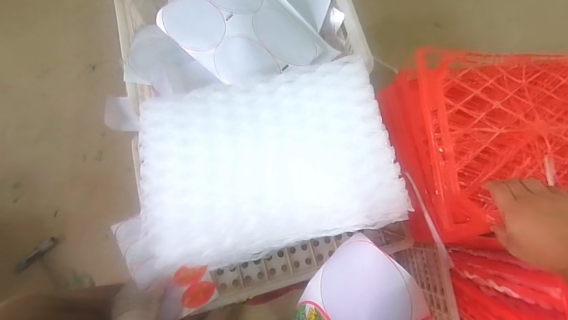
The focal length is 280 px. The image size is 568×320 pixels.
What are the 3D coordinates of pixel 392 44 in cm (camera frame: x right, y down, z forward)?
(39.7, -42.1, 103.9)

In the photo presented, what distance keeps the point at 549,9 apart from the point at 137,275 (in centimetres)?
166.6

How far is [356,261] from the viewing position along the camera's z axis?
1.356 ft

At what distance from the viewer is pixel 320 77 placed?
1.513 ft

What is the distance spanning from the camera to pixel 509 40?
109.5 cm

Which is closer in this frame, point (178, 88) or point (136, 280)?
point (136, 280)

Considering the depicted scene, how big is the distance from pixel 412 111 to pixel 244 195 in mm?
321

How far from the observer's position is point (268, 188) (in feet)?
1.323

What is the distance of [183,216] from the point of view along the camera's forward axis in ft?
1.273

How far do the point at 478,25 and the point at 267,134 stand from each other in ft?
3.753

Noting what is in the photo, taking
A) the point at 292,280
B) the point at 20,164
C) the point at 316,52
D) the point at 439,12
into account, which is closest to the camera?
the point at 292,280

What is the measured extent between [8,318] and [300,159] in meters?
0.446

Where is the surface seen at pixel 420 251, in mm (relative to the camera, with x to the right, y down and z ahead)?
(324, 216, 677)

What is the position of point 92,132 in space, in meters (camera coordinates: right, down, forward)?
(-0.609, -0.086, 0.907)

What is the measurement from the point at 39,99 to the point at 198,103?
34.89 inches

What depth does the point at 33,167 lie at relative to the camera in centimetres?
87.8

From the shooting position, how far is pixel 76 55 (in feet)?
3.396

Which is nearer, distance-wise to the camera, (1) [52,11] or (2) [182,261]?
(2) [182,261]

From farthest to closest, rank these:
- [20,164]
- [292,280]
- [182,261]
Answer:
[20,164] → [292,280] → [182,261]

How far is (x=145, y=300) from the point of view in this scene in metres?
0.439

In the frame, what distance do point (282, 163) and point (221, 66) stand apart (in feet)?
1.045

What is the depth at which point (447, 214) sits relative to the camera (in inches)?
16.89

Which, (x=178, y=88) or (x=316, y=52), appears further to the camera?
(x=316, y=52)
